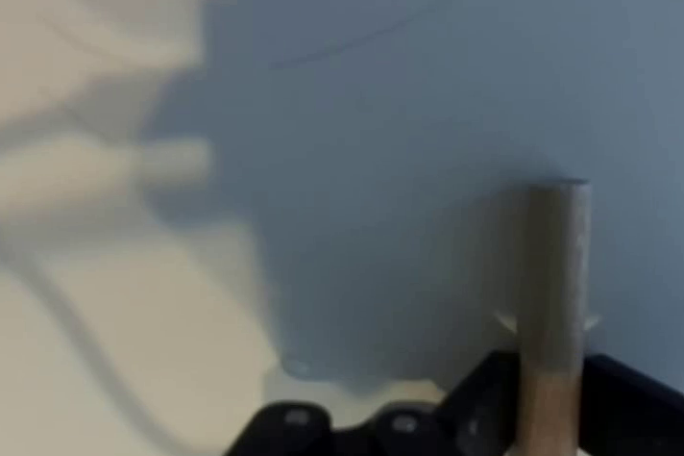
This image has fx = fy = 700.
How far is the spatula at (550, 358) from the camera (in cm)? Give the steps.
Actual size ~ 1.3 cm
Edges: (519, 356), (582, 360)
Size in pixels = sqrt((582 - 519)**2 + (360 - 356)**2) = 63 px
Distance = focal length * actual size / size in pixels = 700 * 1.3 / 63 = 14.4 cm
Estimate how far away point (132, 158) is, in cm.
14.8
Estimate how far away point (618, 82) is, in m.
0.140
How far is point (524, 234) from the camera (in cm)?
14.9
